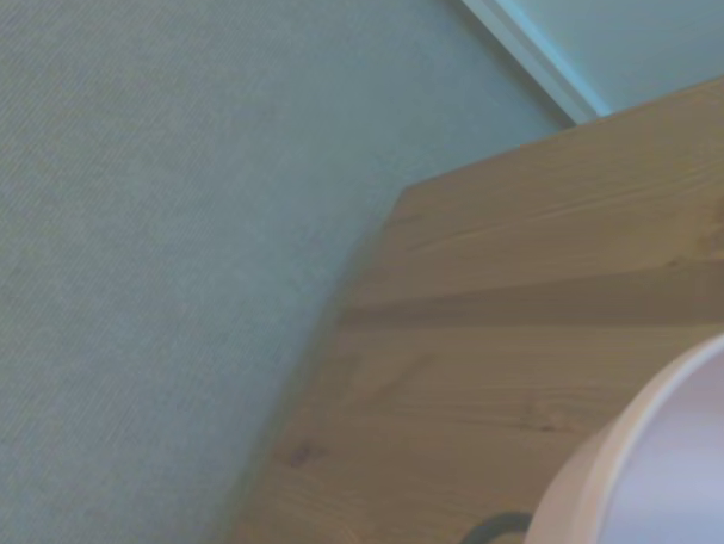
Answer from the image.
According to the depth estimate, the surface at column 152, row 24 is 62.9 centimeters from the camera.
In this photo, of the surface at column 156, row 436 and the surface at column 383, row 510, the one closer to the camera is the surface at column 383, row 510.
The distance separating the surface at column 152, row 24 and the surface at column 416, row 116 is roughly 27.4 centimeters.
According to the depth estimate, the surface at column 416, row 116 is 76.4 centimeters from the camera.
